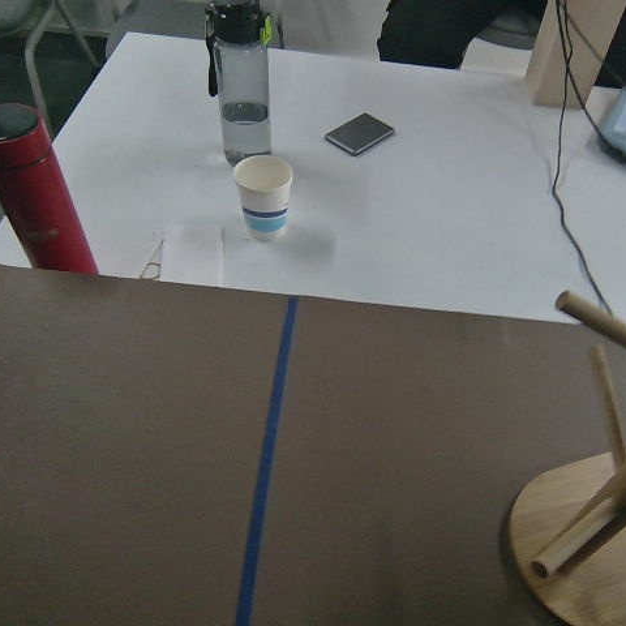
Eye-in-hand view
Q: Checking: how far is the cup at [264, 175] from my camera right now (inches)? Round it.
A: About 27in from the camera.
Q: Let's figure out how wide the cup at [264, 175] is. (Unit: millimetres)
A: Somewhere near 53mm.
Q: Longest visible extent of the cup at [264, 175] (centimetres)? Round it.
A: My estimate is 10cm.
